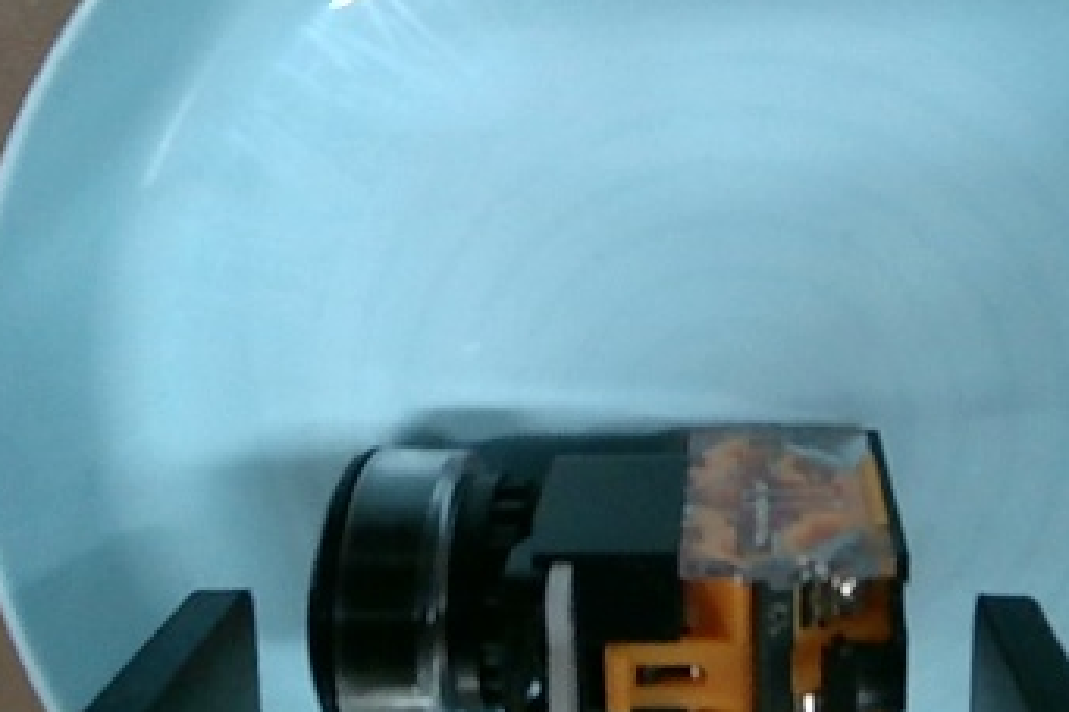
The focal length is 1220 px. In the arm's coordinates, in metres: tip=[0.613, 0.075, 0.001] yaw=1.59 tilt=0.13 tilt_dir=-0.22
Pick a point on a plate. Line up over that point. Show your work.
Plate: at (684, 45)
Going straight down, the gripper lands at: (614, 661)
Offset right in the picture ~ 0.012 m
Offset up in the picture ~ 0.083 m
Picture right, in the arm's axes = (cos(yaw), sin(yaw)) = (cos(1.59), sin(1.59)) = (-0.019, 1.000)
Picture up, in the arm's axes = (-sin(yaw), cos(yaw)) = (-1.000, -0.019)
Move = offset right * picture right + offset up * picture up = 0.012 * (-0.019, 1.000) + 0.083 * (-1.000, -0.019) = (-0.083, 0.010) m
Target = tip + move = (0.613, 0.075) + (-0.083, 0.010) = (0.530, 0.085) m
Length of the move = sqrt((-0.083)**2 + 0.010**2) = 0.084 m
Lined up to begin with (within 0.02 m)? 0.084 >= 0.02, so no
